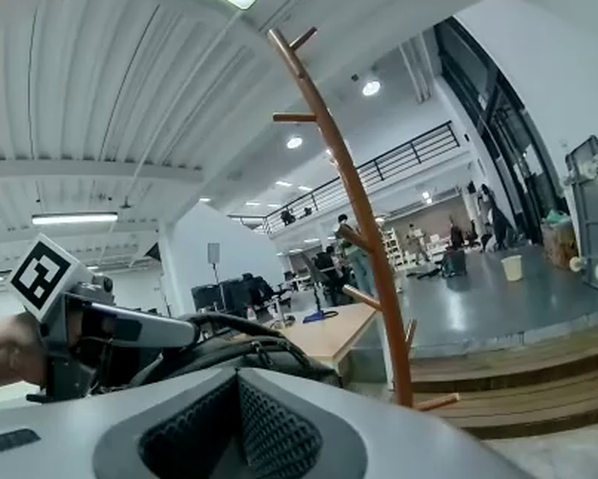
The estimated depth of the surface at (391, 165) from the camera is 20 feet.
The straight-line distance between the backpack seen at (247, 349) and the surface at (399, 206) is 23 feet.
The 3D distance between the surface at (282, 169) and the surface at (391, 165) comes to 10 feet.
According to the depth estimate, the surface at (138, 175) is 7 feet from the camera.
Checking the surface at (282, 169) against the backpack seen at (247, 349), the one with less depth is the backpack seen at (247, 349).
